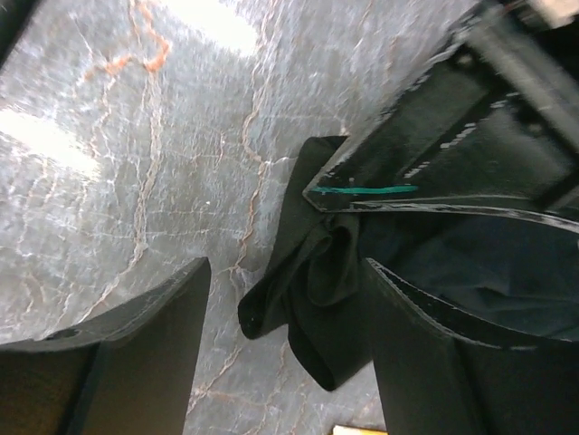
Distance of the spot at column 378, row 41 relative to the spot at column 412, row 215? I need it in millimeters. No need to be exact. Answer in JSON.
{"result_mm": 85}
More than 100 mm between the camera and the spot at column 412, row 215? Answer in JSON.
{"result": true}
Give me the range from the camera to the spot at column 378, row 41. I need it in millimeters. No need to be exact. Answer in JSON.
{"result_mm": 166}
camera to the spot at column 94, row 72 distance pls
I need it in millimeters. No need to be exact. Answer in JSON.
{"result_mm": 133}
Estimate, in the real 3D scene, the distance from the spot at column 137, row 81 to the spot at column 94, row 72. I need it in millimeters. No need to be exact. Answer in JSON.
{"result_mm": 15}
